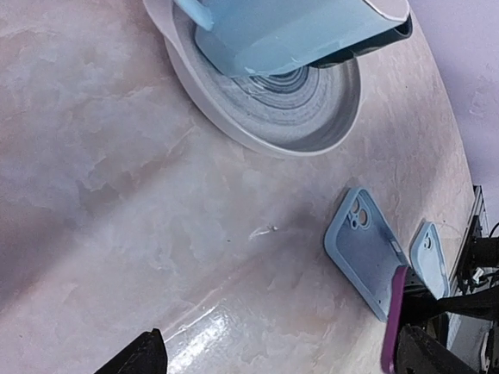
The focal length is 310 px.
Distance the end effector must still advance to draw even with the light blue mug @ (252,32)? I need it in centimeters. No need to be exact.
~9 cm
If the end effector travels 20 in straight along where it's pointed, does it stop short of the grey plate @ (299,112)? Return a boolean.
False
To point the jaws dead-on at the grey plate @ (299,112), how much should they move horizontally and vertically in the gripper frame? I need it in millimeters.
17 mm right, then 46 mm up
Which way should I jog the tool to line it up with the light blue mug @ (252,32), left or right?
Left
